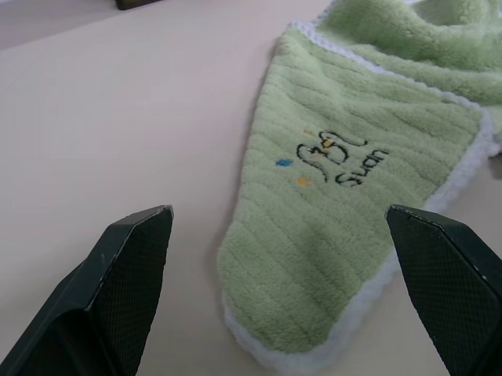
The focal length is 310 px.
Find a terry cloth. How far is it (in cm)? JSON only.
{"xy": [370, 121], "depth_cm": 20.4}
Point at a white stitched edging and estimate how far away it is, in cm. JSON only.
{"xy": [303, 363], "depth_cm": 11.5}
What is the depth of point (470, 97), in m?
0.205
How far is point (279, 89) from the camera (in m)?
0.236
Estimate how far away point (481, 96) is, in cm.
20.2
